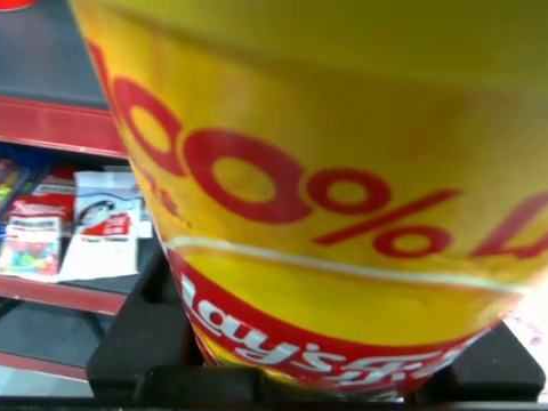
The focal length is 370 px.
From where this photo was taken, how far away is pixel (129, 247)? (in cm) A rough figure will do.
Somewhere near 69 centimeters.
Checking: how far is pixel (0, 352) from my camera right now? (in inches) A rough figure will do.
Estimated at 38 inches.
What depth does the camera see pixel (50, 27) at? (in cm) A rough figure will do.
Roughly 40 centimeters from the viewpoint.
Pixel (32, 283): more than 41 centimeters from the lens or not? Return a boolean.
True
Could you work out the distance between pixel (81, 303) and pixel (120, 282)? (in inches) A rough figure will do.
They're about 3 inches apart.
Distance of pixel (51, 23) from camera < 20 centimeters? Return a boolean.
False
